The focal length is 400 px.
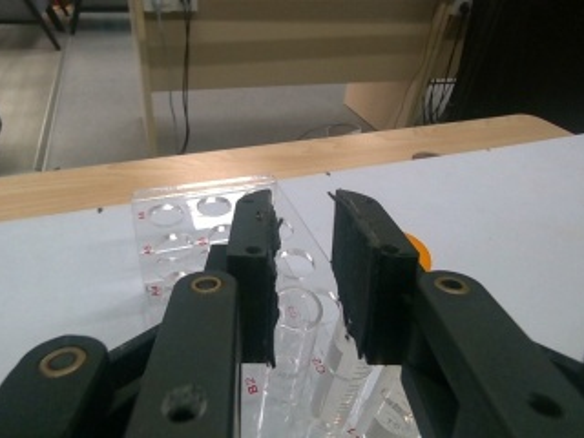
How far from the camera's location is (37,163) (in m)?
1.556

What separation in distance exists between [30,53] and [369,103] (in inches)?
94.01

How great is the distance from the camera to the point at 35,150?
1.631 meters

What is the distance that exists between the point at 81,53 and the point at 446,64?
2.442 m

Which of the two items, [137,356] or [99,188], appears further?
[99,188]

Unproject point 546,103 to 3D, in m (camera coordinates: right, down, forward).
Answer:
(0.748, -0.342, 1.220)

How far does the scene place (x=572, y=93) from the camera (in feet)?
3.779

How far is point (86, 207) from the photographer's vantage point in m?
0.325

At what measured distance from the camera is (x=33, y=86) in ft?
7.193

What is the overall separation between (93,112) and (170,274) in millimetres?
2164

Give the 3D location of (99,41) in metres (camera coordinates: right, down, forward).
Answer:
(-1.525, -1.411, 3.018)

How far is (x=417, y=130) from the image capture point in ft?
1.718

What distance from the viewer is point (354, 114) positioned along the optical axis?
2257 millimetres

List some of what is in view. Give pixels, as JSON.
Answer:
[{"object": "clear plastic rack", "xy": [177, 214]}]

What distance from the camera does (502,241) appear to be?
32.0cm

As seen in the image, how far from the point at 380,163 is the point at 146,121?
1.258m

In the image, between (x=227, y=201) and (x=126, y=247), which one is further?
(x=126, y=247)

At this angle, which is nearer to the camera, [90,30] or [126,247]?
[126,247]
